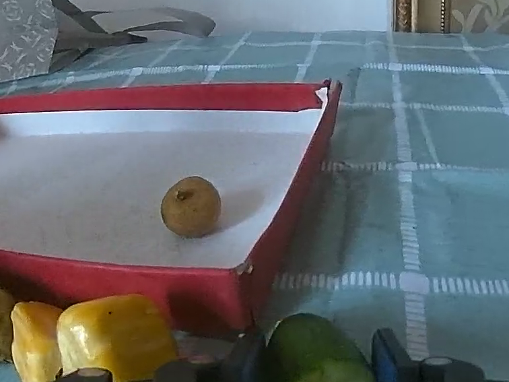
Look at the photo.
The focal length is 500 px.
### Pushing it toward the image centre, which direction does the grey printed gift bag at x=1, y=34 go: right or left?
right

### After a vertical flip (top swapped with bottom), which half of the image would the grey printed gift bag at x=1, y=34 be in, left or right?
left

